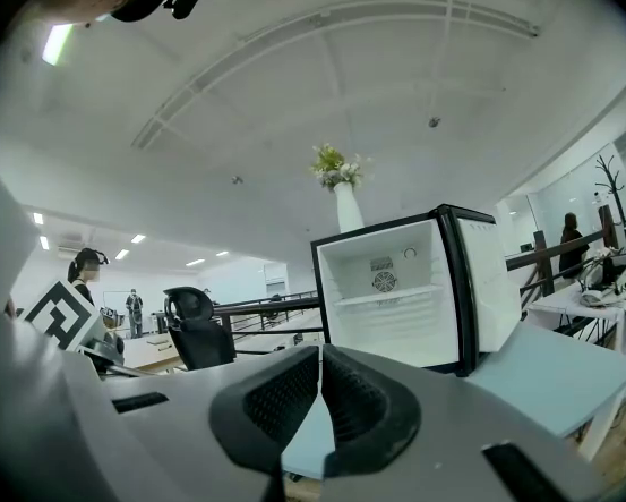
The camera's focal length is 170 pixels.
- What's the camera depth reading for the vase near column 348, row 209, in metres? Digits only.
= 0.611
- What is the direct line distance between the office chair near column 198, row 322 and the vase near column 348, row 209, in metres? Digits only.
= 0.699
- The office chair near column 198, row 322 and the surface at column 178, row 201: which one is nearer to the camera?
= office chair near column 198, row 322
- Distance from the surface at column 334, row 324 to the surface at column 403, row 261, in metres? Digits only.
= 0.353
- what is distance of the surface at column 334, row 324 to the camera
Answer in metres. Digits only.
= 0.492
- I need the actual distance from the surface at column 399, row 120 to the surface at column 428, row 240, not the on-screen one. Answer in metres. Digits only.
= 2.534
- Could you estimate how far the surface at column 410, row 120 is from the camera, in metres? Digits only.
= 1.932
- Could you estimate how far the surface at column 440, row 158 is from the camera, in metres? Digits only.
= 2.370
